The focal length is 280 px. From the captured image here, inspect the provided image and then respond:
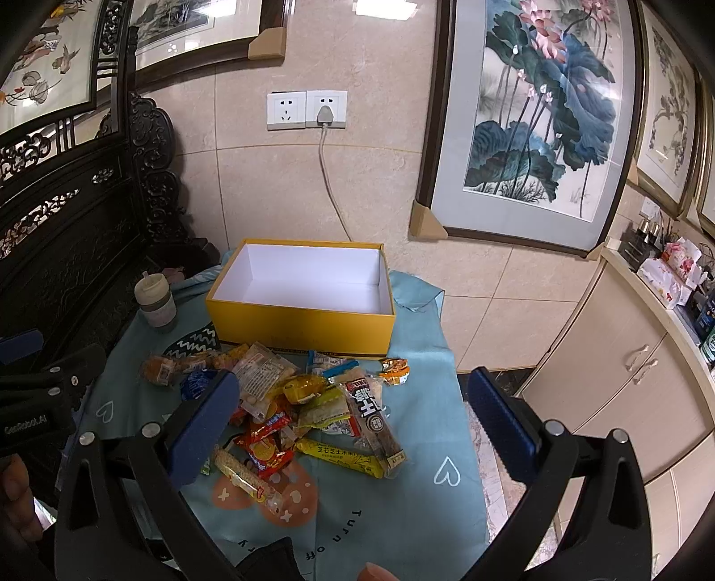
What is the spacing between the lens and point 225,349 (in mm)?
483

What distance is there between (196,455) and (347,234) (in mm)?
634

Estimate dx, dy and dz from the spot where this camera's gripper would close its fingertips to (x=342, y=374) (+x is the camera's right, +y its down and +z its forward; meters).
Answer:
(-0.020, 0.100, 0.314)

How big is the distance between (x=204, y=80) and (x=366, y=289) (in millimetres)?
640

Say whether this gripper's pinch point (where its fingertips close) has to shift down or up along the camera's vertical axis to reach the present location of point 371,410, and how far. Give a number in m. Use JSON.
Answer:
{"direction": "down", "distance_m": 0.129}

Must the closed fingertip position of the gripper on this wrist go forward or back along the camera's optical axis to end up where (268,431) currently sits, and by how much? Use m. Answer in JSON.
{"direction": "forward", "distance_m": 0.205}

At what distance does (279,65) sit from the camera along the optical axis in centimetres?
40.9

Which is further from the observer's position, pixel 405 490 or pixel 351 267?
pixel 351 267

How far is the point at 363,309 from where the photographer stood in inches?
23.77

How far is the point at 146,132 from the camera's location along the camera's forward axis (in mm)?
391

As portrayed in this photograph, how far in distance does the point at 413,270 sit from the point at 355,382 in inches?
17.00

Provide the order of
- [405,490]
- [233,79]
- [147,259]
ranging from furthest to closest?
[147,259] > [233,79] > [405,490]

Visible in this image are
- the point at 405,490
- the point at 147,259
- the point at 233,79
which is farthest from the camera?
the point at 147,259

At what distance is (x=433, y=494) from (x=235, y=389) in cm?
35.5

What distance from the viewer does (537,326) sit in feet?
2.976

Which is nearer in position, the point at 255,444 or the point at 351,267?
the point at 255,444

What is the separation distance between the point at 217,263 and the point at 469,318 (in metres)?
0.791

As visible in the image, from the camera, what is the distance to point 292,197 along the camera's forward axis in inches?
23.86

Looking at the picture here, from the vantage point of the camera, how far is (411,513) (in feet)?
0.908

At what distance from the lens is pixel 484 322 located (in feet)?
2.871

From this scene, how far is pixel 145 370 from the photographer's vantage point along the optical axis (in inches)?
14.94

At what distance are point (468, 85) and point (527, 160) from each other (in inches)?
9.12

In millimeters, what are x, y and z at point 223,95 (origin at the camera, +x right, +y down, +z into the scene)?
(-286, -431, 436)

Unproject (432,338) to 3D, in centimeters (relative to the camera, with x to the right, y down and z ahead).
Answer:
(16.2, 9.6, 54.8)

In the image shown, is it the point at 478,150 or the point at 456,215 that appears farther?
the point at 456,215

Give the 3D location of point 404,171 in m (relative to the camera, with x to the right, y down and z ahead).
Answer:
(0.114, -0.271, 0.570)

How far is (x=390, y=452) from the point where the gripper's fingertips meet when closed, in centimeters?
28.3
